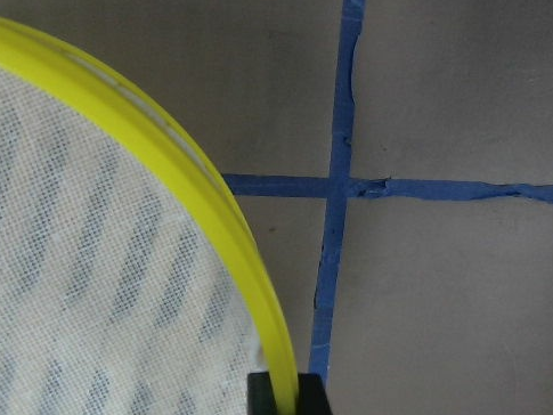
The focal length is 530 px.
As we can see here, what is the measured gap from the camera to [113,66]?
8.94 inches

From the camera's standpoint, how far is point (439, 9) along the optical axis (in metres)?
0.244

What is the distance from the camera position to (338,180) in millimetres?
256

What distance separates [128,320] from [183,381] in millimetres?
26

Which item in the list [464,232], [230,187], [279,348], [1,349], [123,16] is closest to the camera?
[279,348]

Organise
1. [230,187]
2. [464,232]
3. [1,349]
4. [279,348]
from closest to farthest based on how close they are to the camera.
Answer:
[279,348] < [1,349] < [230,187] < [464,232]

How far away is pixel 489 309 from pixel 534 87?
0.377 ft

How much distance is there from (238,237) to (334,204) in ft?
0.441

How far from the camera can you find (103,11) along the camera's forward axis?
0.221 metres

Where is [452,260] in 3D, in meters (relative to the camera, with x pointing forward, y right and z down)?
(0.277, 0.089, 0.027)

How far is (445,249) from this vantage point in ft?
0.900

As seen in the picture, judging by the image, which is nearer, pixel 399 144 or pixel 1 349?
pixel 1 349

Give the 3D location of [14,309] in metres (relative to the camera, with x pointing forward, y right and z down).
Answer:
(0.156, -0.079, 0.031)

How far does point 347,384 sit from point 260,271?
17.5 centimetres

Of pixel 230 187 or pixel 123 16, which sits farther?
pixel 230 187

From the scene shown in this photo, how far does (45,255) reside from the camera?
0.153 metres

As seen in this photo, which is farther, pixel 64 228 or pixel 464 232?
pixel 464 232

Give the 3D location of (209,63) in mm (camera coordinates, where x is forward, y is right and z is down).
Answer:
(233, -30, -64)

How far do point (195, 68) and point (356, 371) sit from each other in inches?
6.89

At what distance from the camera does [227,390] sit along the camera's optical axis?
0.543 feet

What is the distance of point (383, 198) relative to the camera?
262 millimetres

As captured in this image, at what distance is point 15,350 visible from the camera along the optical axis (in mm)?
158

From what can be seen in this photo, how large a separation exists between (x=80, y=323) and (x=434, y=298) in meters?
0.187
